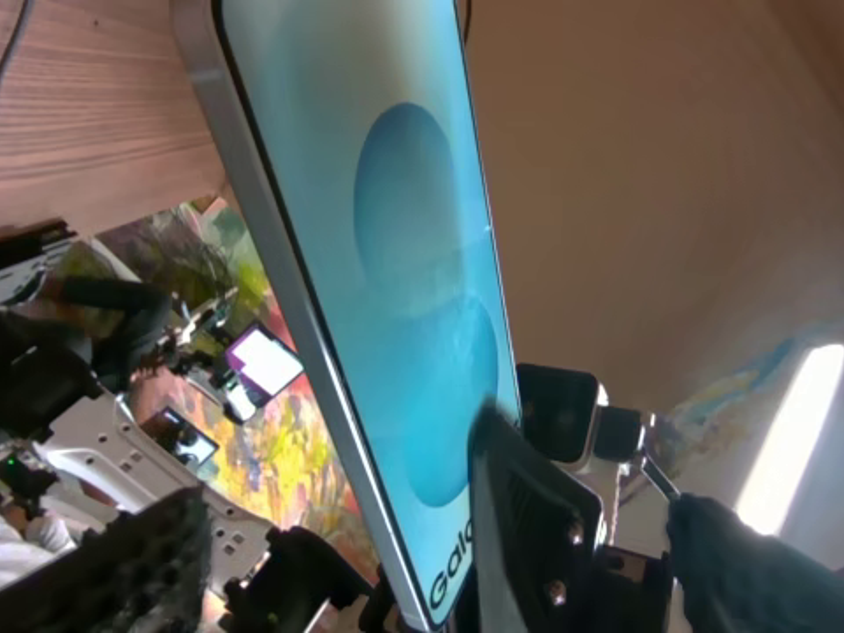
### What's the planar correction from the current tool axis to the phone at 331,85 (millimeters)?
left: 18 mm / up: 66 mm

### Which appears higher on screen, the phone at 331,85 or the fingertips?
the phone at 331,85

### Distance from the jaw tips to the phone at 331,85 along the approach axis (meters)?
0.025 m

